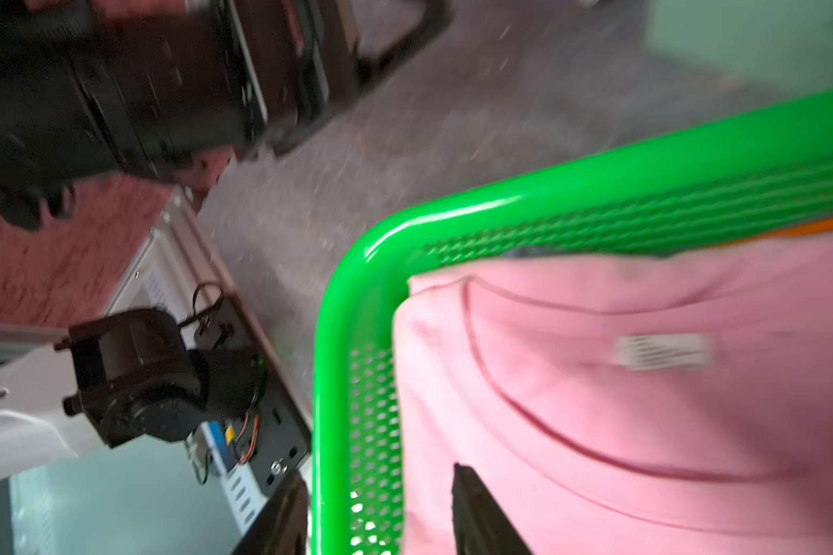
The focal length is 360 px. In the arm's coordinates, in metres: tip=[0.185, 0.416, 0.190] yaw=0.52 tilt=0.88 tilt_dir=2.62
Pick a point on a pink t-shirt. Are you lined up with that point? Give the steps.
Pink t-shirt: pixel (697, 488)
Going straight down, the gripper lands at: (486, 444)
Error right in the picture: about 0.083 m
Error up in the picture: about -0.010 m
Picture right, in the arm's axes = (cos(yaw), sin(yaw)) = (cos(0.52), sin(0.52)) = (0.868, 0.497)
Picture up, in the arm's axes = (-sin(yaw), cos(yaw)) = (-0.497, 0.868)
Move = error right * picture right + error up * picture up = 0.083 * (0.868, 0.497) + (-0.010) * (-0.497, 0.868) = (0.077, 0.033) m
New position = tip + move = (0.185, 0.416) + (0.077, 0.033) = (0.262, 0.449) m
Distance to move = sqrt(0.077^2 + 0.033^2) = 0.084 m
Lined up (within 0.02 m)? 0.084 >= 0.02, so no
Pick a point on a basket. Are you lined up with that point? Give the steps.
Basket: pixel (723, 182)
Going straight down, the gripper lands at: (486, 444)
Error right in the picture: about 0.111 m
Error up in the picture: about 0.107 m
Picture right, in the arm's axes = (cos(yaw), sin(yaw)) = (cos(0.52), sin(0.52)) = (0.868, 0.497)
Picture up, in the arm's axes = (-sin(yaw), cos(yaw)) = (-0.497, 0.868)
Move = error right * picture right + error up * picture up = 0.111 * (0.868, 0.497) + 0.107 * (-0.497, 0.868) = (0.043, 0.148) m
New position = tip + move = (0.185, 0.416) + (0.043, 0.148) = (0.228, 0.564) m
Distance to move = sqrt(0.043^2 + 0.148^2) = 0.154 m
Lined up (within 0.02 m)? 0.154 >= 0.02, so no
